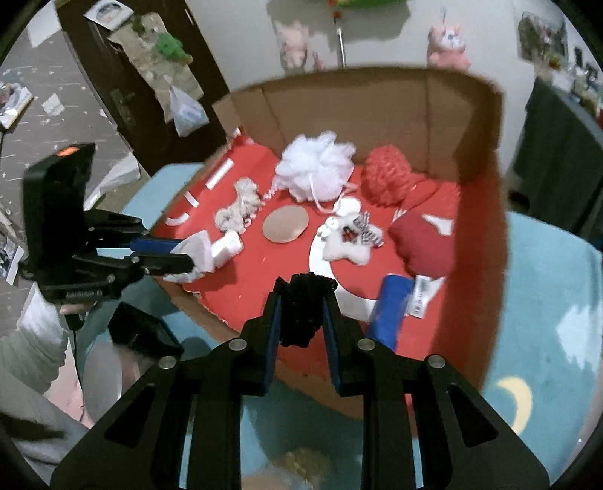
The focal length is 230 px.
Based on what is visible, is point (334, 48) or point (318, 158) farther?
point (334, 48)

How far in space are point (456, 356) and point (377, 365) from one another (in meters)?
0.11

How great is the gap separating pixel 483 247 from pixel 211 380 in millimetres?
204

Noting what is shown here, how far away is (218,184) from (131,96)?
1192 mm

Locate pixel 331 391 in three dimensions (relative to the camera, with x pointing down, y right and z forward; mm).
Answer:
(106, 22, 138)

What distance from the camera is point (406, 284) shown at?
17.7 cm

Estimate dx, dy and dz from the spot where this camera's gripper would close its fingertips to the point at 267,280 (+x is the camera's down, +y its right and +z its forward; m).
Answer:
(0.005, -0.034, 0.104)

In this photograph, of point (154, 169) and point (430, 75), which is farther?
point (154, 169)

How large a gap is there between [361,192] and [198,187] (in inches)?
8.90

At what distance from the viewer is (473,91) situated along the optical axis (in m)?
0.14

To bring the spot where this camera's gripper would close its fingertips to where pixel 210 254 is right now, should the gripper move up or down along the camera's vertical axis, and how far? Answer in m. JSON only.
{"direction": "up", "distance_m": 0.025}

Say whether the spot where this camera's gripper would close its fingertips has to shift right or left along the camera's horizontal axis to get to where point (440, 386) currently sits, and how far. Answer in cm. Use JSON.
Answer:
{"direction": "right", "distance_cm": 4.3}

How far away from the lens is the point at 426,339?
6.02 inches

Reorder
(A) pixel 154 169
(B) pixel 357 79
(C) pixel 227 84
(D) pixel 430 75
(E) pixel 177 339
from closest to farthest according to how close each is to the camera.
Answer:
(D) pixel 430 75 < (B) pixel 357 79 < (E) pixel 177 339 < (A) pixel 154 169 < (C) pixel 227 84

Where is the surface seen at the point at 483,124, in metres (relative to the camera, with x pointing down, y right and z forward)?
(-0.116, 0.184, 0.156)

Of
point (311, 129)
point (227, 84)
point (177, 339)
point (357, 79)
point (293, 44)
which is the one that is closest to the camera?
point (357, 79)

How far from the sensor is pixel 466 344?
0.12 m

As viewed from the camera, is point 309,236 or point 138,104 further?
point 138,104

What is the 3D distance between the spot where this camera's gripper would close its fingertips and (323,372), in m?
0.08

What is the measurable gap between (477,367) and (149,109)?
153.6 cm

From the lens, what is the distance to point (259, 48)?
100.9cm

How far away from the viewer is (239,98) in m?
0.30

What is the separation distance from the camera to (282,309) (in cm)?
11.7

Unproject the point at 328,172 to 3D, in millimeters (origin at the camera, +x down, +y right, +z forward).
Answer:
(-75, 32, 249)

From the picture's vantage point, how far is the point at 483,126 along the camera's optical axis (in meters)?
0.16

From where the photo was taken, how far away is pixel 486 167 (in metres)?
0.17

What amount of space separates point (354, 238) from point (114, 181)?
1.26 meters
